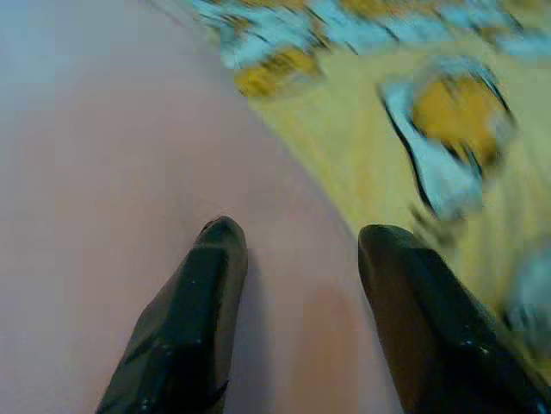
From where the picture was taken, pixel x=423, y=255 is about 7.5cm away.
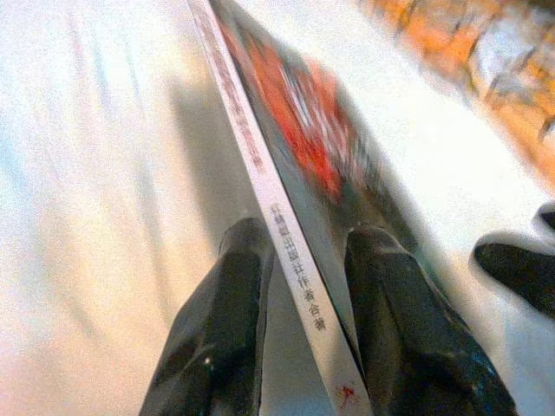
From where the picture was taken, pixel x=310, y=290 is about 8.6cm away.
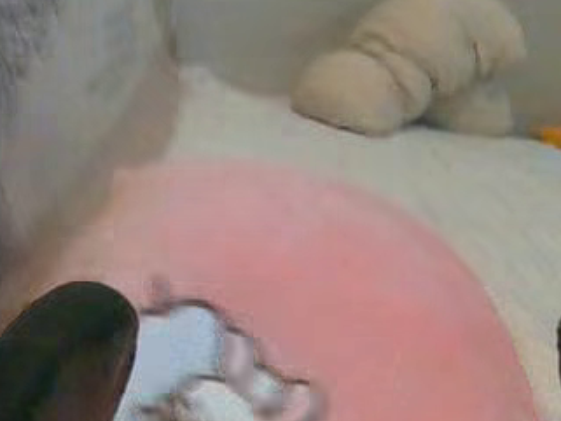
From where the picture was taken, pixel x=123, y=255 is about 27.9cm away.
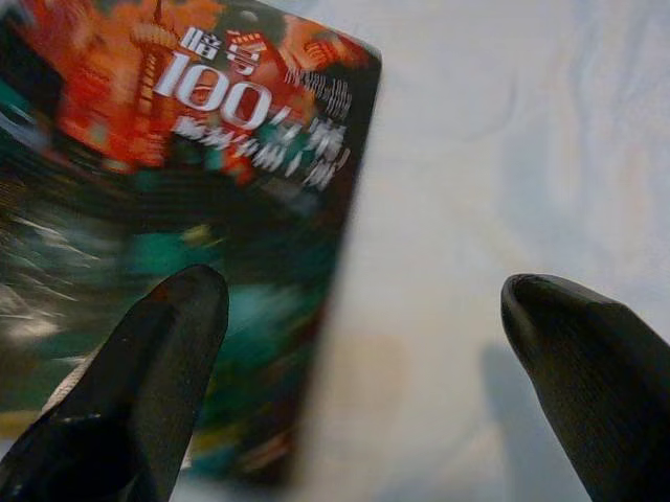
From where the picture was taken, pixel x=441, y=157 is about 16.4cm away.
